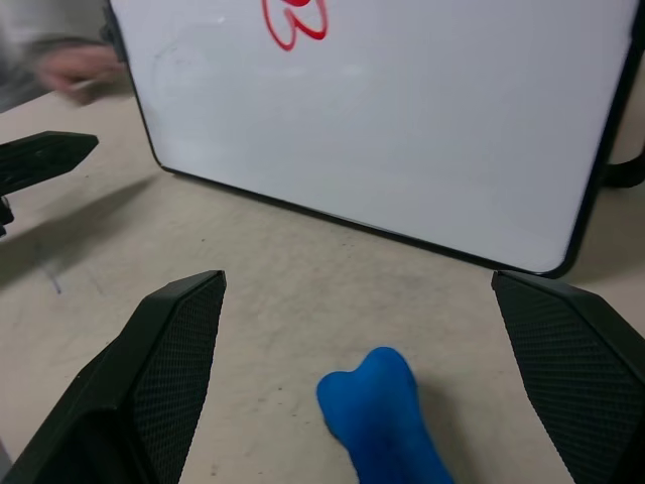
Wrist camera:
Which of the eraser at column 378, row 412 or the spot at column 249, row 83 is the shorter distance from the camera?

The eraser at column 378, row 412

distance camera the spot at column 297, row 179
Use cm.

24.7 centimeters

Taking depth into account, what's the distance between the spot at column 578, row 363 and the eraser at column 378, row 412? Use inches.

3.6 inches

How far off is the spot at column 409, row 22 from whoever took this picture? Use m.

0.159 meters

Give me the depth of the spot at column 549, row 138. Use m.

0.154 meters

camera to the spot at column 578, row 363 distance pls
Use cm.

7.0 centimeters

